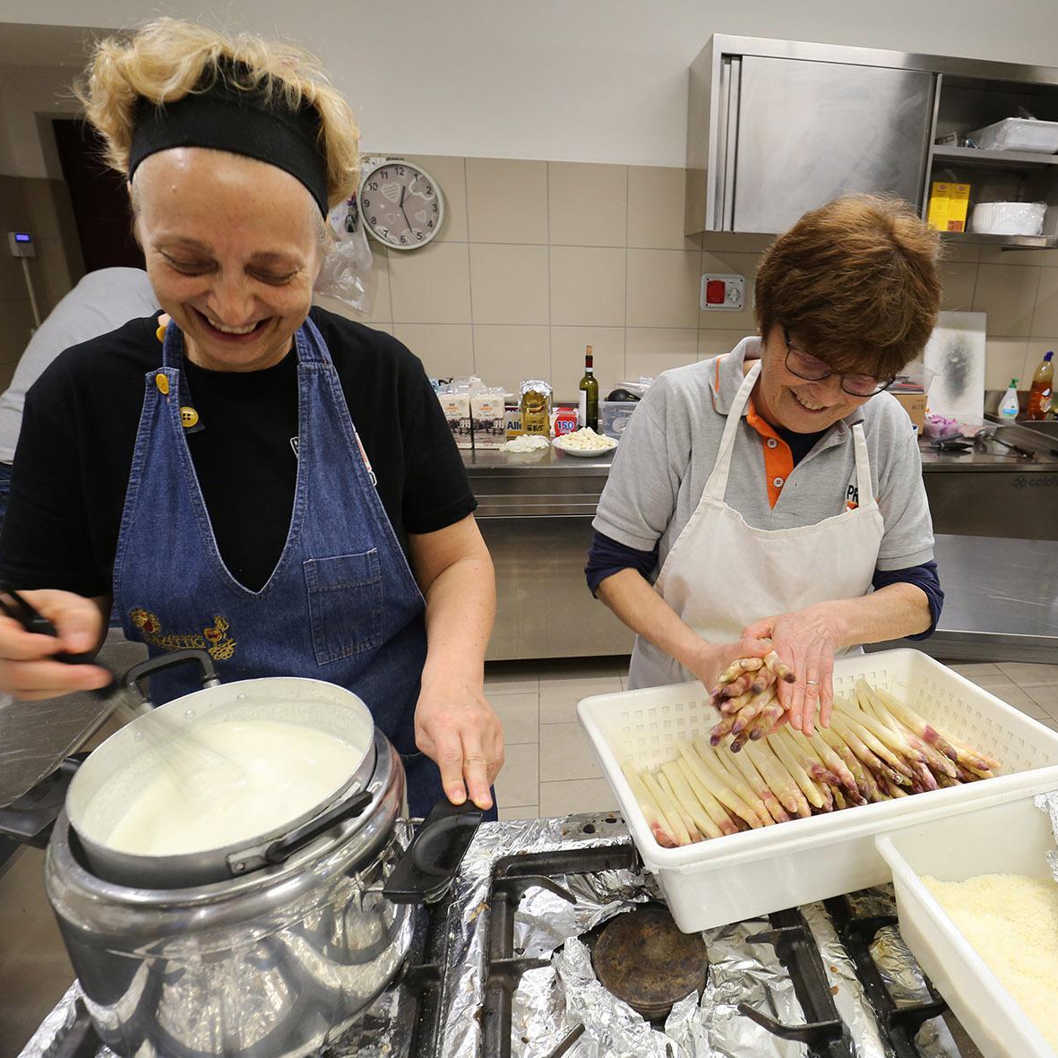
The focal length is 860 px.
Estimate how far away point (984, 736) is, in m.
1.036
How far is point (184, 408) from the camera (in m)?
0.961
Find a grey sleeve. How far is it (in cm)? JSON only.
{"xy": [646, 472], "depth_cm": 126.3}
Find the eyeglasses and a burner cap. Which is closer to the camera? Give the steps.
Eyeglasses: at (824, 370), depth ≈ 108.2 cm
Burner cap: at (649, 960), depth ≈ 80.2 cm
Depths: 80.2 < 108.2
Closer: burner cap
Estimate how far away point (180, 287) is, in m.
0.812
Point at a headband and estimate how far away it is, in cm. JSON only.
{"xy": [236, 131], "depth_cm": 78.0}
